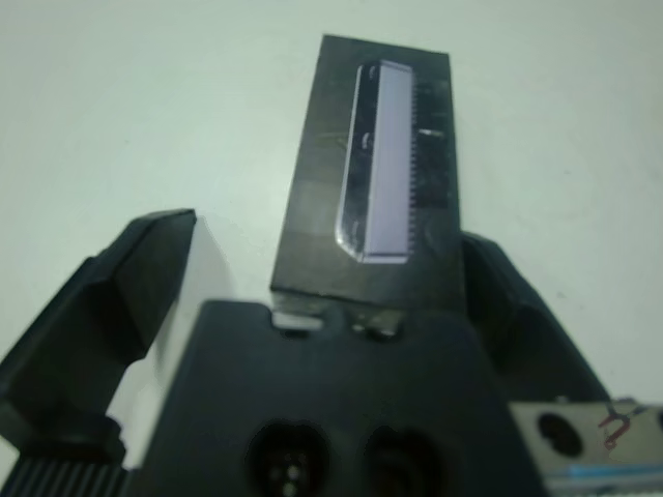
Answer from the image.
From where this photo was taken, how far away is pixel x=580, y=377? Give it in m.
0.060 metres

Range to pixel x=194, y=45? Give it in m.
0.163 metres

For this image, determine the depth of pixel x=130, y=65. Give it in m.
0.156 metres

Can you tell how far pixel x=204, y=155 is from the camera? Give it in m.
0.139 metres

